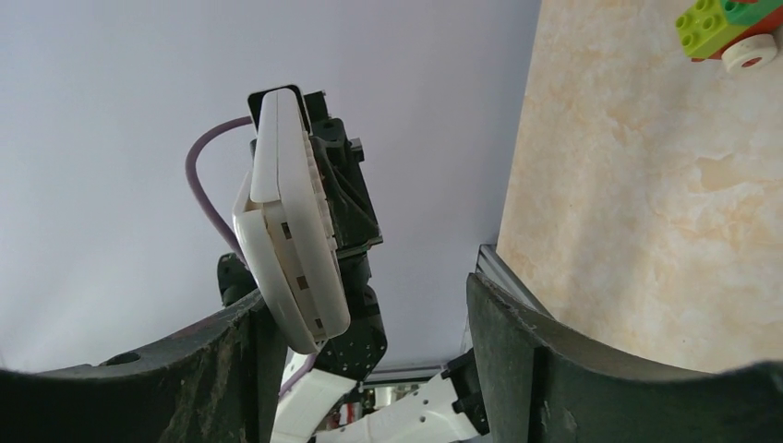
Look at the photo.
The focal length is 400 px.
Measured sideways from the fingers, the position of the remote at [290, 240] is 0.8 in to the left.
